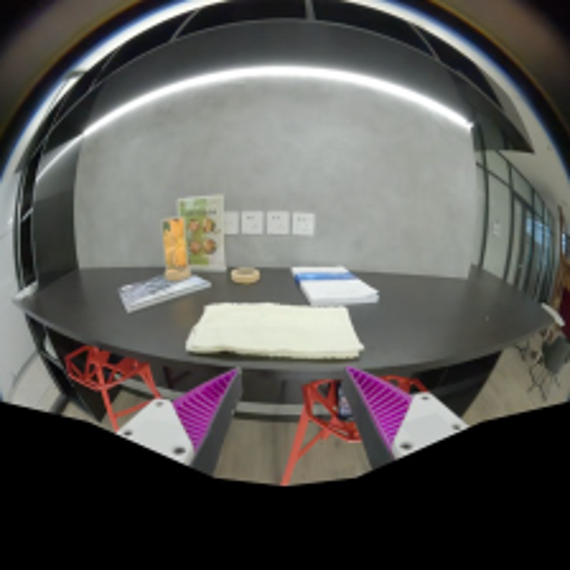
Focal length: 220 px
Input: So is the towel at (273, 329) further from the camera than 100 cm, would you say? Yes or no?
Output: No.
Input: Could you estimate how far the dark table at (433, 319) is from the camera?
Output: 52.9 cm.
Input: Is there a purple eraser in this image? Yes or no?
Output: No.
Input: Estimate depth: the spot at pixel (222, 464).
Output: 93.2 cm.
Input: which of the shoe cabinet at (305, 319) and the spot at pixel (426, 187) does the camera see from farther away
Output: Not in the image.
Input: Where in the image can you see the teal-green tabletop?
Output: Not visible.
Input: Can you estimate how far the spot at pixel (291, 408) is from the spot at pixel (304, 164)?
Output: 136.8 cm.
